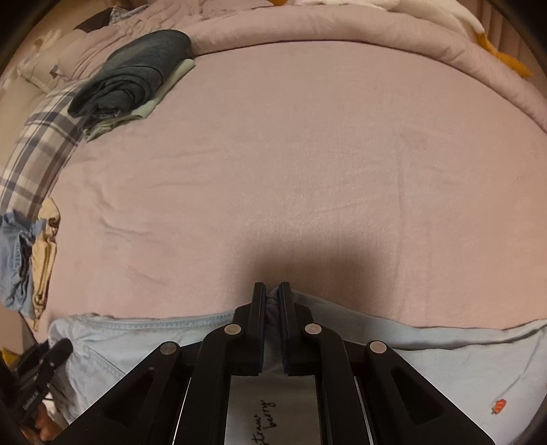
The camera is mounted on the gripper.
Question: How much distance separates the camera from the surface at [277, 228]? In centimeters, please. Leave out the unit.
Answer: 14.0

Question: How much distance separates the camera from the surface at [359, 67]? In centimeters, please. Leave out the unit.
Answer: 20.6

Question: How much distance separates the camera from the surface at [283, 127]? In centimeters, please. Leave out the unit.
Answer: 17.7

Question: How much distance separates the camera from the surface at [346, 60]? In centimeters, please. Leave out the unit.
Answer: 21.8

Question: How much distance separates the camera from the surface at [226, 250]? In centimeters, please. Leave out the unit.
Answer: 14.1

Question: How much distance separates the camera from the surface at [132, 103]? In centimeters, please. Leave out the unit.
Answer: 24.1

